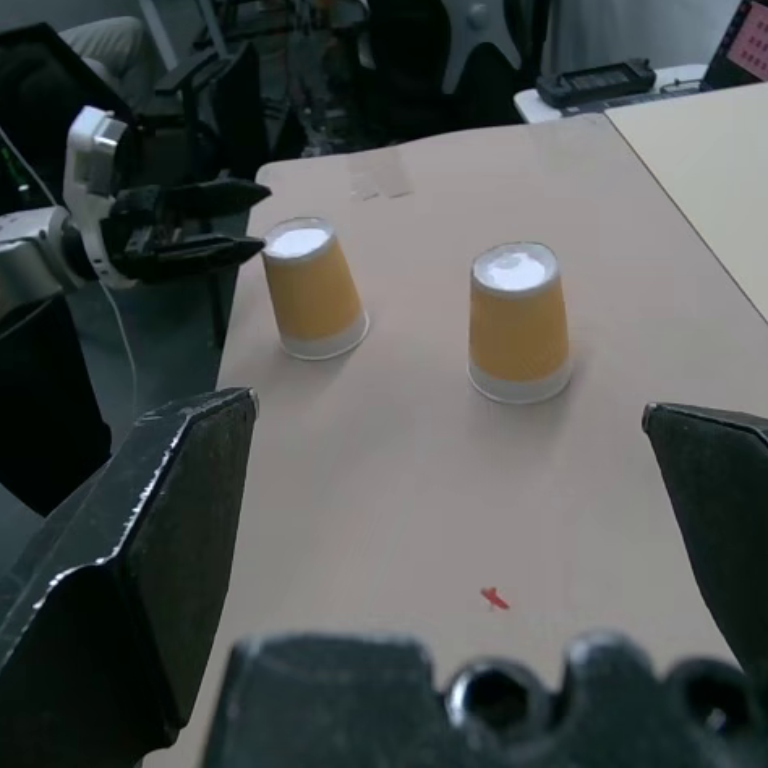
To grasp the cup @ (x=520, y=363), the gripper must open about 5.9 centimeters.
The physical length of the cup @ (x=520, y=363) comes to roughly 10.0 centimeters.
